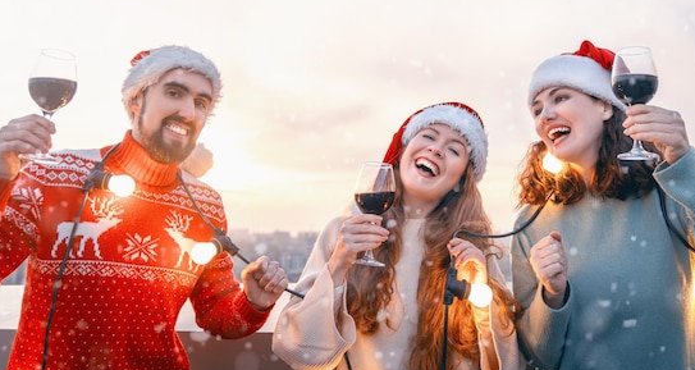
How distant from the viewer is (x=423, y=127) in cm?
235

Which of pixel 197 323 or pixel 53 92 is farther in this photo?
pixel 197 323

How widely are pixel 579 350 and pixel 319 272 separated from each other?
2.83ft

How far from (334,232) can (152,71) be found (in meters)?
0.82

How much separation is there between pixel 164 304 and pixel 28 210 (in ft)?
1.65

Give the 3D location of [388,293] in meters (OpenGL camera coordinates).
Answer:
(0.14, -0.36, -2.15)

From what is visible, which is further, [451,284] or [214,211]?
[214,211]

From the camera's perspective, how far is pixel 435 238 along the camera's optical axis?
2.22 m

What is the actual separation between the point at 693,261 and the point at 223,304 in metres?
1.51

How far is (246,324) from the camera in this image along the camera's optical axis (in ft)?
7.10

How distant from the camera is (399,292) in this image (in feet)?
7.15

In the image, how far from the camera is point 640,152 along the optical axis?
1.83 meters

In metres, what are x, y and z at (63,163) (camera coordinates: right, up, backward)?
(-0.91, 0.07, -2.09)

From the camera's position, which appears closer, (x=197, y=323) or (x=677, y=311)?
(x=677, y=311)

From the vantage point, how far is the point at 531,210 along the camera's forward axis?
2.27 metres

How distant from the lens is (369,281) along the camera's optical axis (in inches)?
85.4

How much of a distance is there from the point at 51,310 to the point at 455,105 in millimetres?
1510

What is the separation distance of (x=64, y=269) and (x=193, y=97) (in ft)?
2.22

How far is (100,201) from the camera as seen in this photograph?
2.07 metres

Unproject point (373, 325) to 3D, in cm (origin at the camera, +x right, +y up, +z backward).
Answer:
(8, -46, -210)

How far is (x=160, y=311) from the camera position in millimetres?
2051
